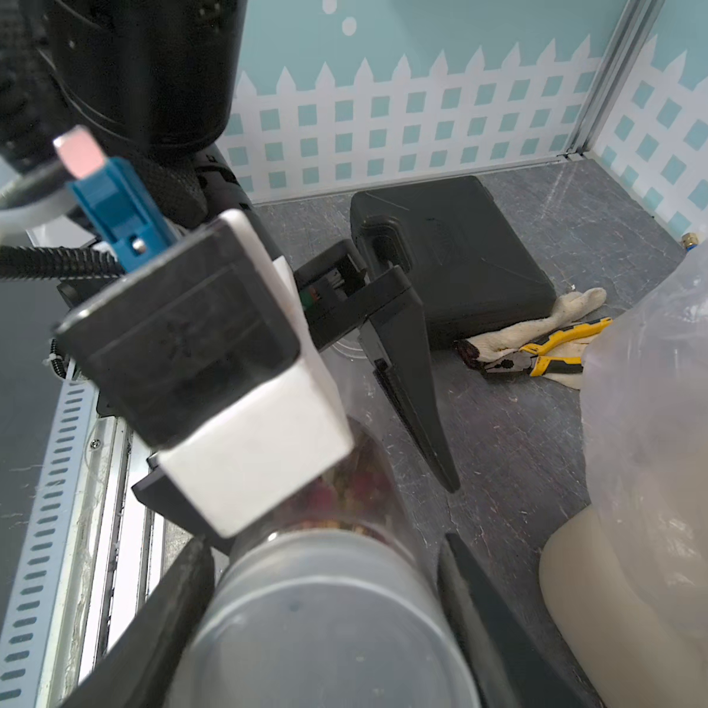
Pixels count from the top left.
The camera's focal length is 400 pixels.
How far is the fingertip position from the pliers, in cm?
I'd put it at 41.1 cm.
